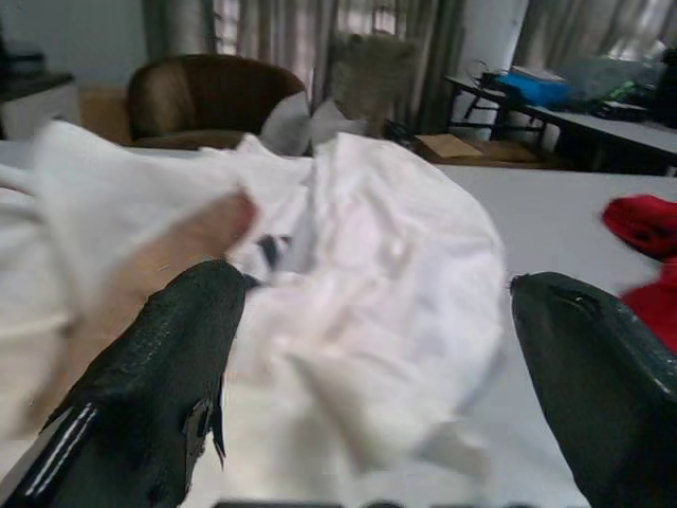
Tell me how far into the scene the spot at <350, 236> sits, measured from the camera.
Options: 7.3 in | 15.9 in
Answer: 15.9 in
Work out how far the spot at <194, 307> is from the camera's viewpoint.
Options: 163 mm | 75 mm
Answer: 75 mm
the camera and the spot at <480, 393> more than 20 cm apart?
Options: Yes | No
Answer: Yes
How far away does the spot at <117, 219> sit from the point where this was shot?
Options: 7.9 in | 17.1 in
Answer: 7.9 in
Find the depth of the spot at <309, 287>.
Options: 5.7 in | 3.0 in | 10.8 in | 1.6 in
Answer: 10.8 in
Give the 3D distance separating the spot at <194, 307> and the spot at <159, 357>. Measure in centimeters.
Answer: 1.3 cm
